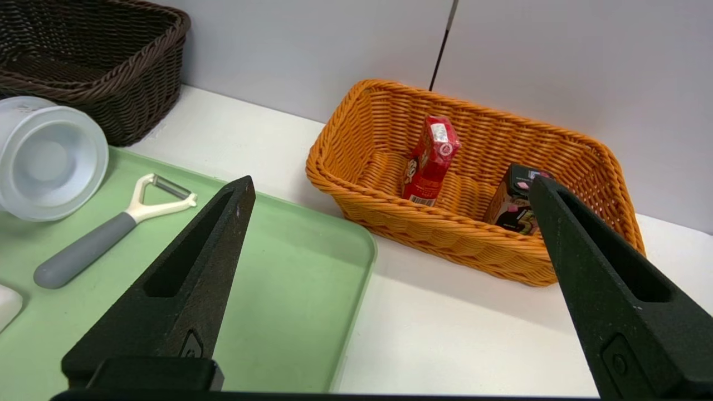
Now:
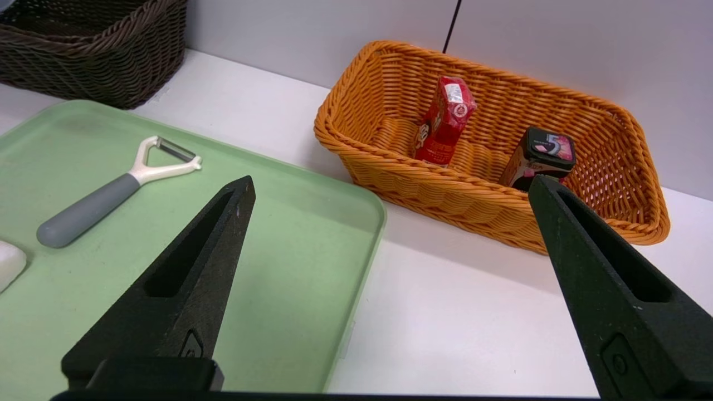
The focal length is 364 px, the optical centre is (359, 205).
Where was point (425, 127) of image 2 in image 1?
[413, 163]
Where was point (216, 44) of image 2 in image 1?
[211, 80]
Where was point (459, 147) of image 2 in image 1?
[447, 179]
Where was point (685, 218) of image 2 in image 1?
[665, 245]
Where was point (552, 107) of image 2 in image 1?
[534, 142]
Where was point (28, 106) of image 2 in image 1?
hidden
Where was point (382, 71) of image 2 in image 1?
[372, 107]
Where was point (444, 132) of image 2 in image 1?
[431, 169]
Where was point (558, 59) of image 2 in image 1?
[538, 97]
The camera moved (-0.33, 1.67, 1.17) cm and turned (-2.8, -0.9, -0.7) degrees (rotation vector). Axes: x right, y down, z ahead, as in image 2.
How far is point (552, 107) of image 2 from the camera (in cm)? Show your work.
Match in image 1: (534, 142)
Lens distortion: small
Without the rotation = (534, 142) rotated by (2.8, 0.9, 0.7) degrees = (544, 125)
Parallax in y = 125 − 107 = 18 px
Pixels from centre = 125 − 205 = -80 px
Depth = (focal length × move down − pixels from centre × move ahead) ÷ parallax = (364 × 1.67 − (-80) × 1.17) ÷ 18 = (607.88 − (-93.6)) ÷ 18 = 701.48 ÷ 18 = 39.0 cm
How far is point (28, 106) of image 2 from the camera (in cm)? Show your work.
Match in image 1: hidden, so can't triangulate
Estimated depth ≈ 39.8 cm
